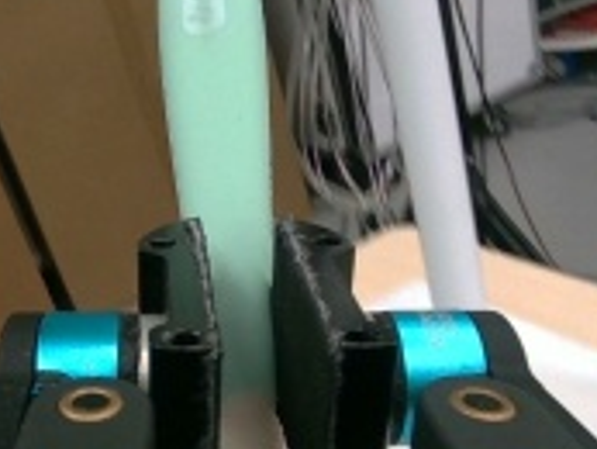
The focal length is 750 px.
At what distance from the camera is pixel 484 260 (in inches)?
22.60

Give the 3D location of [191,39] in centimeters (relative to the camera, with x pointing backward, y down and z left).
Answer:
(-11.2, -2.7, 1.6)

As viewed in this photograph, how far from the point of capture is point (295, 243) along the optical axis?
0.310 feet

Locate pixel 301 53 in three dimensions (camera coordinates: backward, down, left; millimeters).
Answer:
(-2189, -484, 1)

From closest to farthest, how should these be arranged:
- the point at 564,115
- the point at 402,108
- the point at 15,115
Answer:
the point at 402,108 < the point at 15,115 < the point at 564,115

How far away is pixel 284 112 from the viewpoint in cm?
212.5

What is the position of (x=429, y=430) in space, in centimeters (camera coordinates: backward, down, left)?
(-6.8, 1.8, -1.1)

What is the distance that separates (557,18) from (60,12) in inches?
68.19

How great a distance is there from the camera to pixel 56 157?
70.59 inches

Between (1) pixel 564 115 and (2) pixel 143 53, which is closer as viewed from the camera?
(2) pixel 143 53

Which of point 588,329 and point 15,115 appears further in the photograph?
point 15,115

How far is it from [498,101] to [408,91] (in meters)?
2.348

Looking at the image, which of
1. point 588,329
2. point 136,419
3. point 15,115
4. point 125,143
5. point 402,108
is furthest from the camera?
point 125,143

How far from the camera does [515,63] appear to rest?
8.164ft

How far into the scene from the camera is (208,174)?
10.1 cm

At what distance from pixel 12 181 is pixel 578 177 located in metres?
1.448

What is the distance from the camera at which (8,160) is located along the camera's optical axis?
1.761 meters

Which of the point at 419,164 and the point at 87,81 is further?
the point at 87,81

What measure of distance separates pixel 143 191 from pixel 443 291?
172.2 cm

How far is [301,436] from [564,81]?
280.8cm

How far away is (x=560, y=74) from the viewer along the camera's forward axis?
8.998 ft

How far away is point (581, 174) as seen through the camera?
2092 mm

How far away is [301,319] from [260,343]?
11 mm
